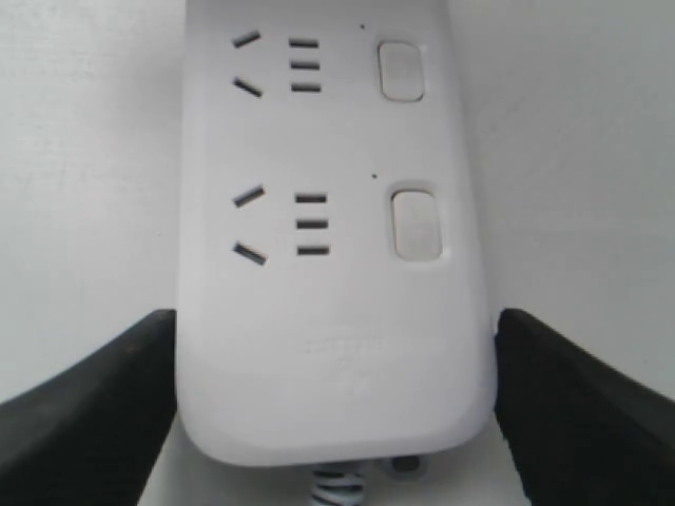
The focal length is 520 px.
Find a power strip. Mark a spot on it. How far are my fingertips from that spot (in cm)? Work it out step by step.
Where the fingertips would meet: at (342, 368), depth ≈ 12.0 cm
Power strip: at (335, 336), depth ≈ 11.3 cm
Ahead = object depth - fingertip depth = 11.3 - 12.0 = -0.7 cm
Right of the fingertips ≈ -0.2 cm
Down from the fingertips ≈ -0.8 cm
Straight-line distance = sqrt(ahead^2 + right^2 + down^2) = sqrt((-0.7)^2 + (-0.2)^2 + (-0.8)^2) = 1.1 cm
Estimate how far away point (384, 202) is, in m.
0.125
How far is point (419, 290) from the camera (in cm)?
12.0
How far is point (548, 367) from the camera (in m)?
0.096
